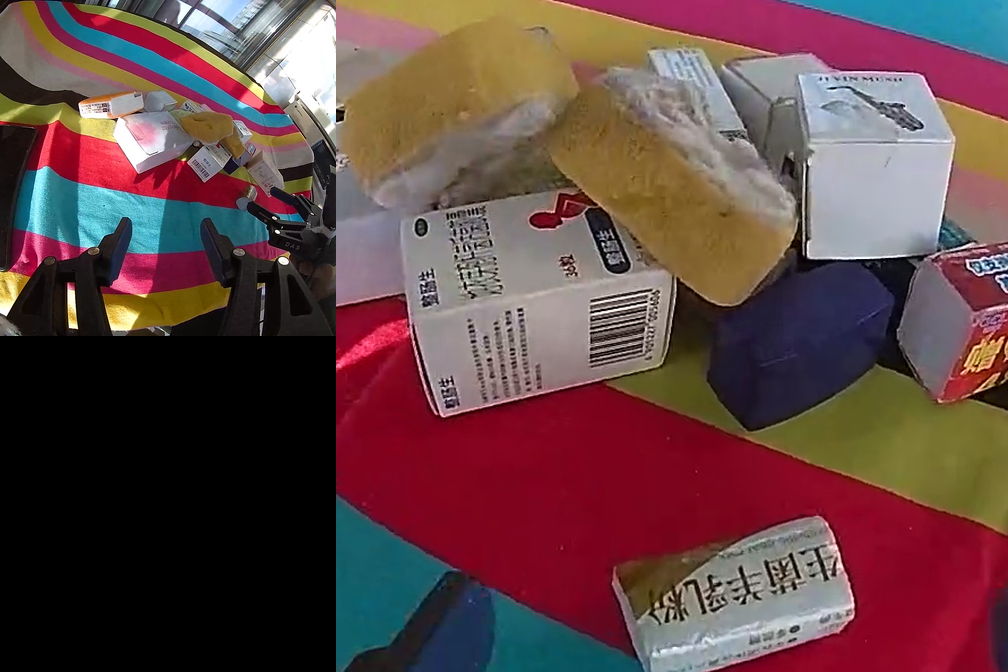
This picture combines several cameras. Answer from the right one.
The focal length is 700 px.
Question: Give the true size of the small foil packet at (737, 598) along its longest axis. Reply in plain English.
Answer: It's 4.6 centimetres long.

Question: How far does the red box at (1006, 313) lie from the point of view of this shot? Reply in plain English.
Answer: Close to 17.6 centimetres.

